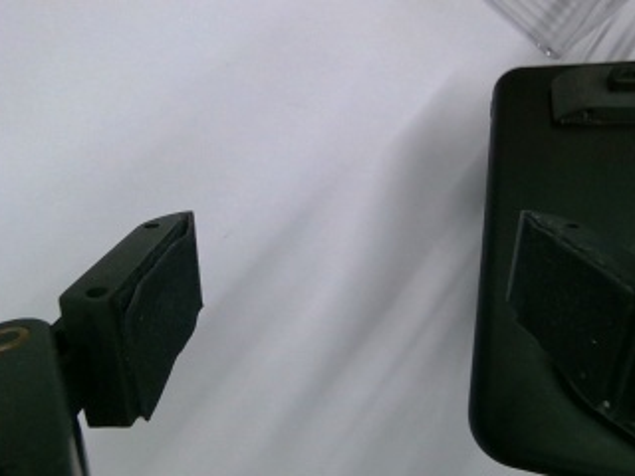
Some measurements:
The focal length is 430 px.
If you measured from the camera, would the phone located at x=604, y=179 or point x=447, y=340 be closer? the phone located at x=604, y=179
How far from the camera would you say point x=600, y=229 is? 13.7 cm
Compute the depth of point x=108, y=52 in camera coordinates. 20.8 cm
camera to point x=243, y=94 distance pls 21.9 cm
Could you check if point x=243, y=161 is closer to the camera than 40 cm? yes
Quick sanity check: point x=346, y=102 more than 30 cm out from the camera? no
